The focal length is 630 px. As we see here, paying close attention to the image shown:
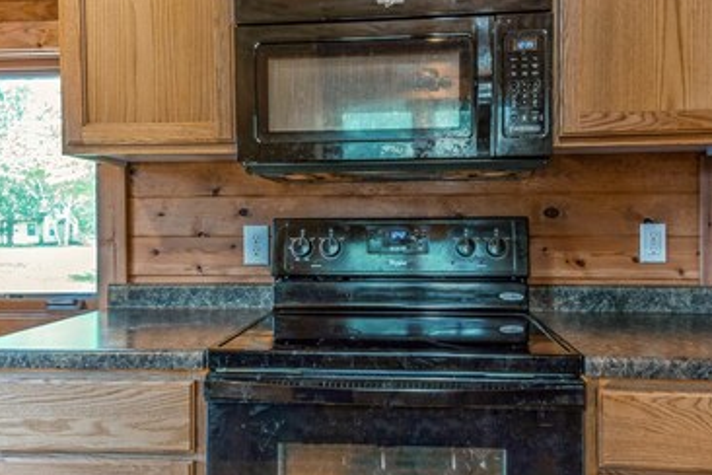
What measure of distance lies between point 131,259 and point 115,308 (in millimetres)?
155

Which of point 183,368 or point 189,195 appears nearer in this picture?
point 183,368

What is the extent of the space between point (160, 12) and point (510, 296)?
1161 millimetres

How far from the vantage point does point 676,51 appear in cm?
145

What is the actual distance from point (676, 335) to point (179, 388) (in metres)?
1.12

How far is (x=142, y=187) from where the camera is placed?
6.48 feet

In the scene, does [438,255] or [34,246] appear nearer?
[438,255]

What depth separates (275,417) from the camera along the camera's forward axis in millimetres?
1284

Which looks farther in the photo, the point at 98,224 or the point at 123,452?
the point at 98,224

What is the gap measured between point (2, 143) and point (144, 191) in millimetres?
682

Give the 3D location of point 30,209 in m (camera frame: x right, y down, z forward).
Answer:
(-1.14, -0.10, 2.23)

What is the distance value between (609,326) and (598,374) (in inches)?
15.7

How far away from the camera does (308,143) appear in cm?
150

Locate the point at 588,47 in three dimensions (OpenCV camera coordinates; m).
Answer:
(0.55, -0.45, 1.48)

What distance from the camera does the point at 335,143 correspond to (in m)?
1.49

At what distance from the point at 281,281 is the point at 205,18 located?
71cm

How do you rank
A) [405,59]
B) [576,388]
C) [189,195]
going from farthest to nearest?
[189,195], [405,59], [576,388]

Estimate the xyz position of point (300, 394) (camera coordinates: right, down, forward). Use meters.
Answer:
(-0.11, 0.31, 1.27)

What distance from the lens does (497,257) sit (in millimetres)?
1659

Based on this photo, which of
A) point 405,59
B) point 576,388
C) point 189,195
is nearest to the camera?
point 576,388

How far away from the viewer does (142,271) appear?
77.6 inches

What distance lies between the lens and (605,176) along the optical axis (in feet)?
5.97

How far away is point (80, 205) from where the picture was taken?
2.20 m
